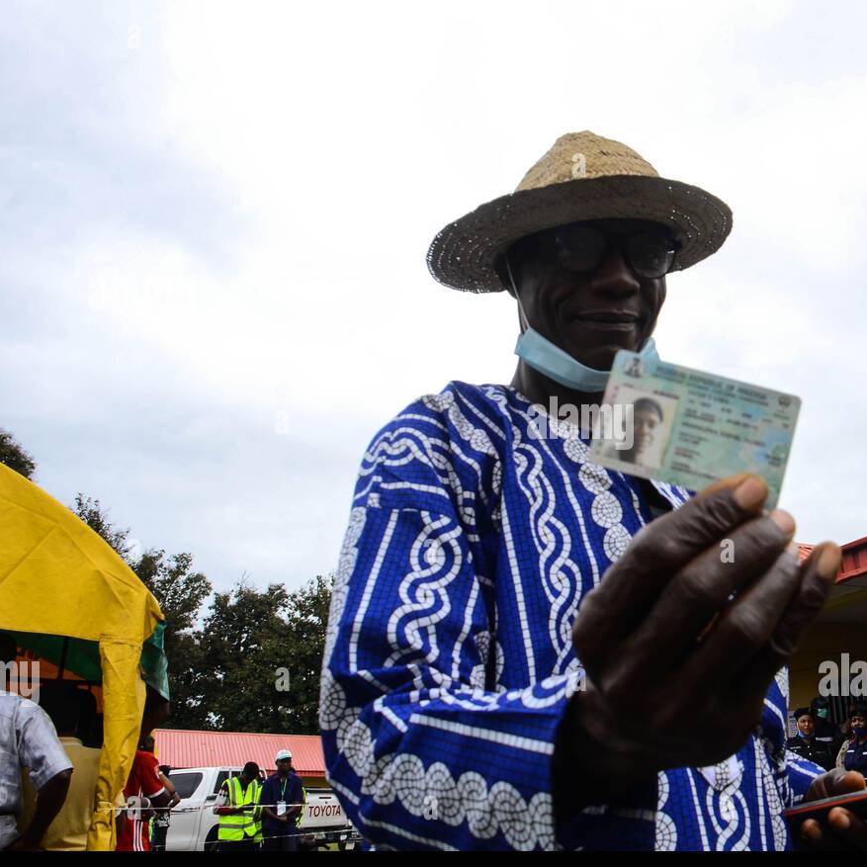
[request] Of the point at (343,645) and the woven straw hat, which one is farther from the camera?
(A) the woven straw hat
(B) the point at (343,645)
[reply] (A) the woven straw hat
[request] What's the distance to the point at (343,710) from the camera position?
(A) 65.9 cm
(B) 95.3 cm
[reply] (B) 95.3 cm
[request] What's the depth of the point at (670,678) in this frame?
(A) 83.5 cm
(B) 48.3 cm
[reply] (A) 83.5 cm
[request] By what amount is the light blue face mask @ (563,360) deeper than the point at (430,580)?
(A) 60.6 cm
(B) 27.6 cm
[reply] (B) 27.6 cm
